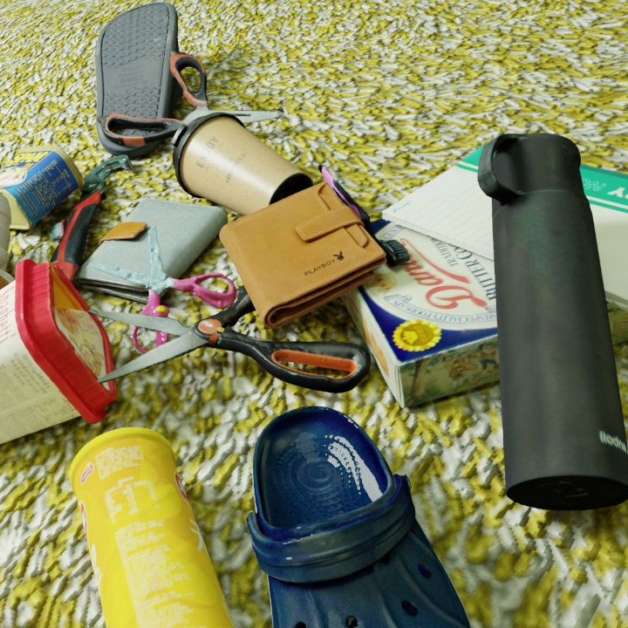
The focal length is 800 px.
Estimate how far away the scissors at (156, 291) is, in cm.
70.4
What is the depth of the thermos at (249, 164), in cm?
79.4
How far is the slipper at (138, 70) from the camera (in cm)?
103.6
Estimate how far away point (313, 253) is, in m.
0.63
